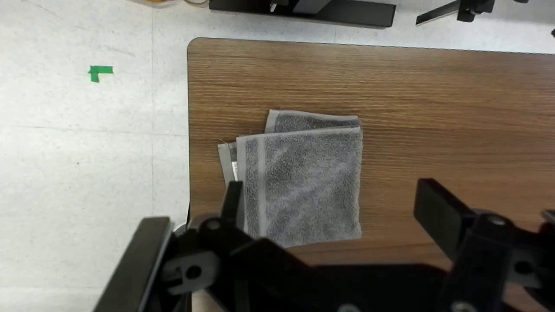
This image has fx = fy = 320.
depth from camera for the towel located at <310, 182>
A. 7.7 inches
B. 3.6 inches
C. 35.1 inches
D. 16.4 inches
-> D.
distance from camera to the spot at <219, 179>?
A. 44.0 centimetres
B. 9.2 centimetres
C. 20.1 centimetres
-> A.
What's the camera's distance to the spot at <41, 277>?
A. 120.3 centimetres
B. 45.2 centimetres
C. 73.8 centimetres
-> A.
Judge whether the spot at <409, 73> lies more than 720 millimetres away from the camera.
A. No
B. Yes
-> A.
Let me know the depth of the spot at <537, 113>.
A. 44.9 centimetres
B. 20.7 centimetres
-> A.
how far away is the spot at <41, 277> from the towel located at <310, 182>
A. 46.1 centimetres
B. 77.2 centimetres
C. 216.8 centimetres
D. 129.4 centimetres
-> D.
